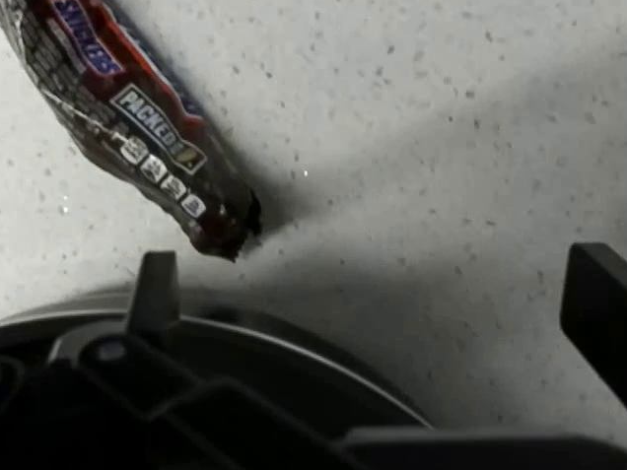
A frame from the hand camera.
3D dist the surface at (612, 421) to the surface at (535, 264) - 67 mm
the surface at (612, 421) depth - 283 mm
lens-to-surface at (472, 251) distance - 266 mm
